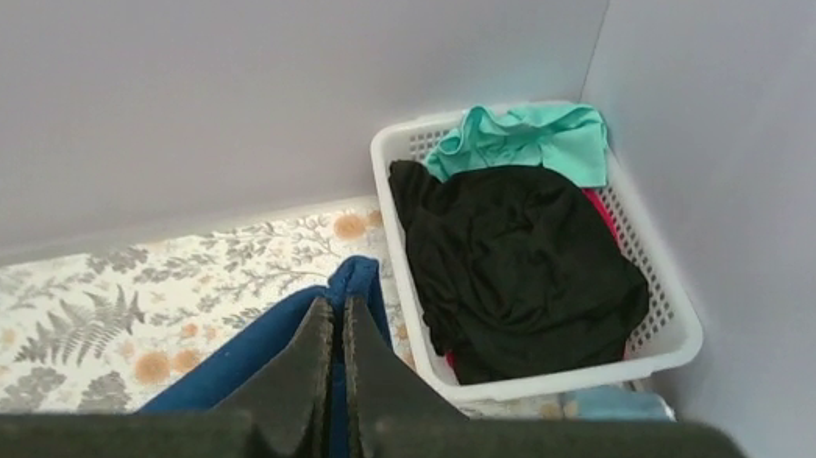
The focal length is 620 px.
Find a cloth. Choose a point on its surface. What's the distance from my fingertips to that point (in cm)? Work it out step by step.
Where the fingertips would meet: pixel (339, 308), depth ~ 14.9 cm
Cloth: pixel (560, 137), depth ~ 70.7 cm
Forward = object depth - fingertip depth = 70.7 - 14.9 = 55.8 cm
Right of the fingertips ~ 25.0 cm
Down from the fingertips ~ -12.5 cm
Straight-line distance = sqrt(forward**2 + right**2 + down**2) = sqrt(55.8**2 + 25.0**2 + (-12.5)**2) = 62.4 cm
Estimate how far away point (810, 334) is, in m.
0.433
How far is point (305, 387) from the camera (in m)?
0.089
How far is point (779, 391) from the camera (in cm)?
47.4
